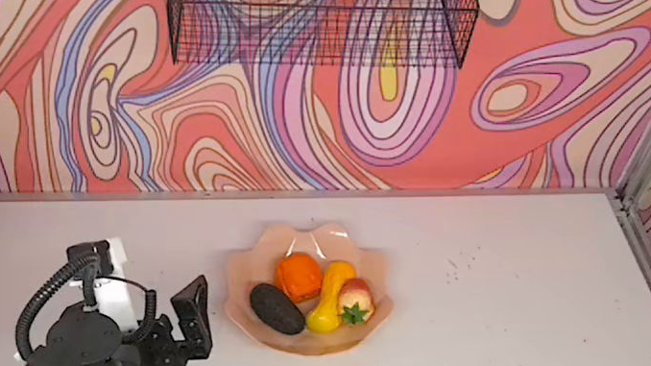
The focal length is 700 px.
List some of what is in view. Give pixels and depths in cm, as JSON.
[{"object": "large fake orange", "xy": [300, 274], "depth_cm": 105.1}, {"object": "dark fake avocado", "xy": [281, 311], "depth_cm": 103.0}, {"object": "peach scalloped fruit bowl", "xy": [246, 268], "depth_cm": 109.4}]
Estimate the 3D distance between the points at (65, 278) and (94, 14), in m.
0.656
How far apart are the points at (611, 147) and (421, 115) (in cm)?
34.8
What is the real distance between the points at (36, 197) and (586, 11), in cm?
95.6
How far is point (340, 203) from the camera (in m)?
1.264
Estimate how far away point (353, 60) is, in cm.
110.1
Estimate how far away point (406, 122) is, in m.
1.180
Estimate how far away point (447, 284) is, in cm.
111.7
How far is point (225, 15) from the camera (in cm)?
103.8
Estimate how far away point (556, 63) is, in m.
1.100
